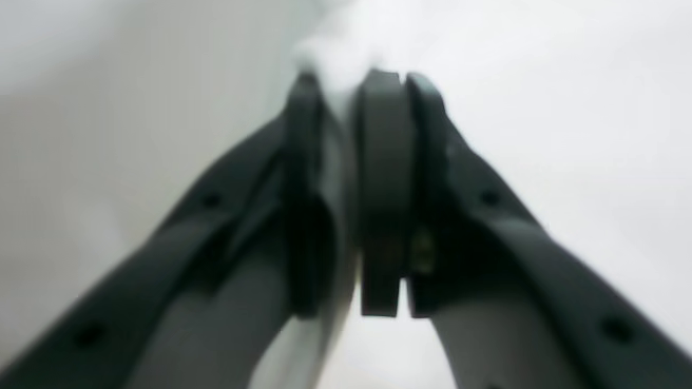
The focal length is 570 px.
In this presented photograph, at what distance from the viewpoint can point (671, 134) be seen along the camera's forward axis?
15.9 cm

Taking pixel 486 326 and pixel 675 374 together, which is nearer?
pixel 675 374

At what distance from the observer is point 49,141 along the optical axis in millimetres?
193

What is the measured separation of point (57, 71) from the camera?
0.623 feet

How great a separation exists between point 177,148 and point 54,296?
68 millimetres

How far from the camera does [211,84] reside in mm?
181

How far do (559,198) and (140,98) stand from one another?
0.441 feet

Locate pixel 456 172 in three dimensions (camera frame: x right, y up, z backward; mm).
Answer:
(18, 4, -91)

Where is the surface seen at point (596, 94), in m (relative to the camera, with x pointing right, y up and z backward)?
(0.072, 0.029, -0.161)

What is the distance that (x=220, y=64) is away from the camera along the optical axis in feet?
0.591

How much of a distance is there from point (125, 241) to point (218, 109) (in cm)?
5.4

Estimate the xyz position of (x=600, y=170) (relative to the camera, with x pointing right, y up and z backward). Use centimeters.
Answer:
(7.3, 0.7, -16.3)

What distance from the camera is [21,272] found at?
20.1 cm

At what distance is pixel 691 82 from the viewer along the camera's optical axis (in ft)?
0.512

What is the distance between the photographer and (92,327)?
6.5cm

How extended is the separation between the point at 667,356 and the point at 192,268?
0.055 meters

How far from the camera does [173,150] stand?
186 millimetres

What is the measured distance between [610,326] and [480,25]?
0.116 metres
